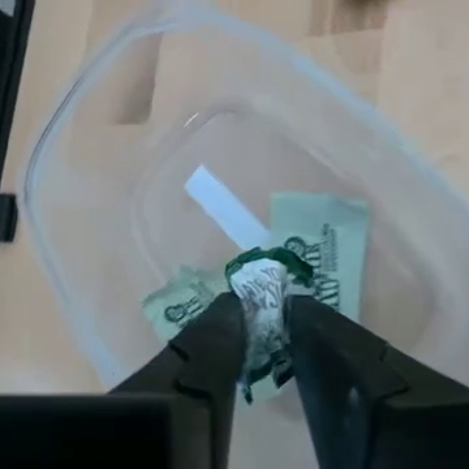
How far above or below the gripper's pointing line is the bin at (74,155) in the wrist camera image? up: 2.1 centimeters
Project the fingertip-to-bin at (74,155) vector onto the approach axis: how long is it? roughly 10.5 centimeters
Can you see if the bin at (74,155) is left of the fingertips? yes
